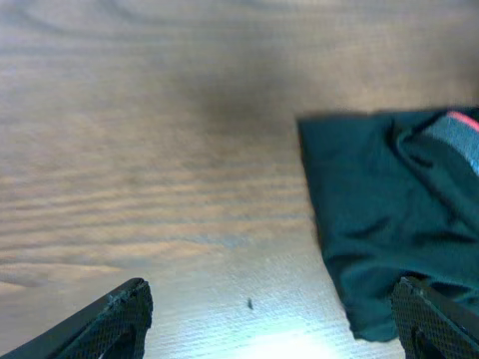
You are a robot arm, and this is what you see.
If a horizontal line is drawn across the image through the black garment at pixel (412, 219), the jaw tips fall below it.
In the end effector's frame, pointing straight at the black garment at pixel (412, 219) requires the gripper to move down.
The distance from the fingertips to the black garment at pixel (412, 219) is 220mm.
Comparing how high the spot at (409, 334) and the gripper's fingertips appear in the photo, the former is lower.
